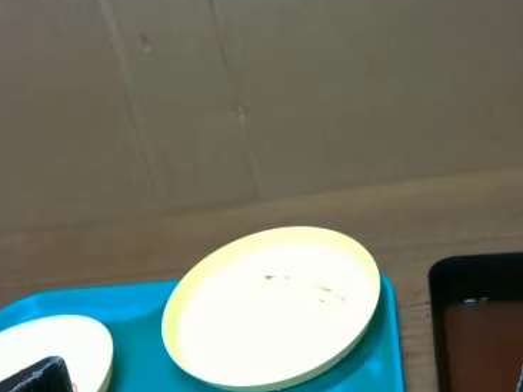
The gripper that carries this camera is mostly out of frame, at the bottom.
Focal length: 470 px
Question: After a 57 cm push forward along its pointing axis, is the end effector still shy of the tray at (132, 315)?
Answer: no

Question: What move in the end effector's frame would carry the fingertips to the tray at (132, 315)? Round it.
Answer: 16 cm left, 21 cm down, 30 cm forward

